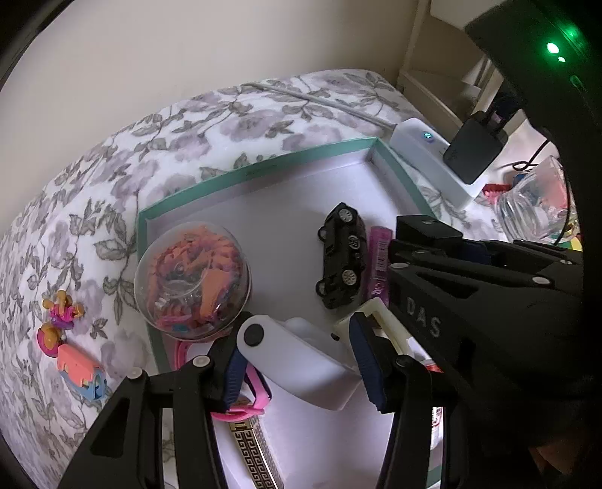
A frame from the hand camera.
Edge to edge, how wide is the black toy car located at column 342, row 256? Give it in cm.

3.1 cm.

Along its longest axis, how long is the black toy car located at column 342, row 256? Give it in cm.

7.1 cm.

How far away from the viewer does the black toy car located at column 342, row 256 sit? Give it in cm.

14.6 cm.

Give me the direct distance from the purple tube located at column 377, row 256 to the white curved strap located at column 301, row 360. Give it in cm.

11.0 cm.

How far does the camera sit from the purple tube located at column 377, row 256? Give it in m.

0.164 m.

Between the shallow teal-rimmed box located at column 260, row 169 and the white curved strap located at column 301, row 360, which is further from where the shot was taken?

The shallow teal-rimmed box.

